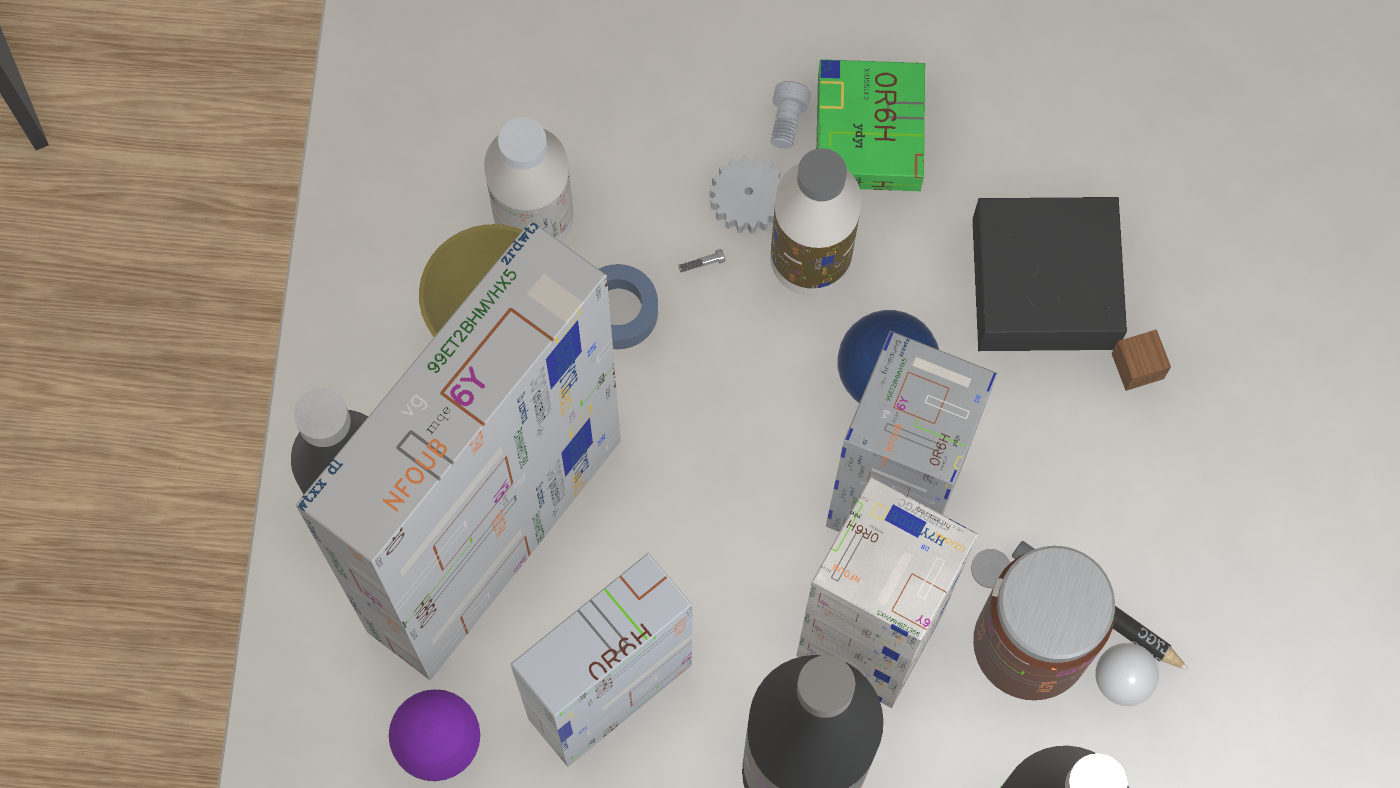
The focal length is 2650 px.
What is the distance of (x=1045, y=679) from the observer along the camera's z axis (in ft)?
5.30

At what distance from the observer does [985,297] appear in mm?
1723

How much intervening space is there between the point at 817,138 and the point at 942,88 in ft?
0.33

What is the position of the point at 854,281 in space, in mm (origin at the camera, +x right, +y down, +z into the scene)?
(103, -75, 1769)

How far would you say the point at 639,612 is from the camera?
1.51 meters

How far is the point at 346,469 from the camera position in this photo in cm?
138.9

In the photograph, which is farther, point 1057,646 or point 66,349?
point 66,349

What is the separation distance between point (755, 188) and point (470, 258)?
20.6cm

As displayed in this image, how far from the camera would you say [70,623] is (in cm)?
250.7

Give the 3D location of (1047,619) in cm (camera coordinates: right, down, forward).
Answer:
(20.6, 13.4, 157.3)

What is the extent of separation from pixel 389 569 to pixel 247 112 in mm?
1330

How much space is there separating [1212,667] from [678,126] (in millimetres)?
505

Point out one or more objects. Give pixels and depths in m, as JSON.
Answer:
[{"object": "bolt", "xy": [788, 111], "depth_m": 1.782}, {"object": "gear", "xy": [736, 190], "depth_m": 1.774}]

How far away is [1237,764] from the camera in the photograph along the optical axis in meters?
1.68

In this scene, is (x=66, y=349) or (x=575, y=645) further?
(x=66, y=349)

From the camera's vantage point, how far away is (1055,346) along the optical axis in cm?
174.6

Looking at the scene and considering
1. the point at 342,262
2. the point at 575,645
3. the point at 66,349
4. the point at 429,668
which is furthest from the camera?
the point at 66,349

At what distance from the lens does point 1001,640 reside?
1.59 metres
